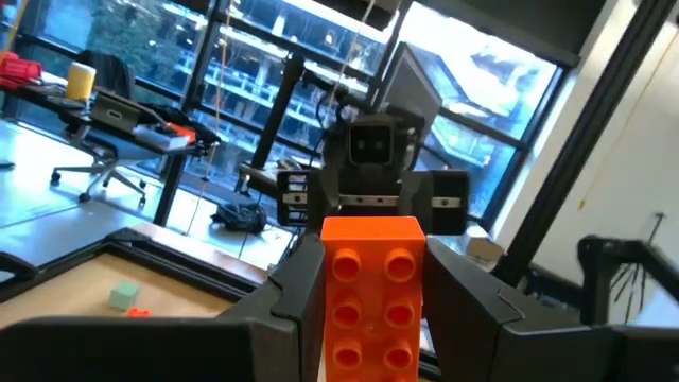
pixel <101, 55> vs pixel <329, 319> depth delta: 9.0 ft.
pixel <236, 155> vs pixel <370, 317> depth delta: 11.0 ft.
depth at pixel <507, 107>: 11.6 ft.
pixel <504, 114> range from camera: 11.7 ft.
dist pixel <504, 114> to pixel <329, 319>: 12.9 ft.
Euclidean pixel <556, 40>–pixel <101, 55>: 13.3 ft.
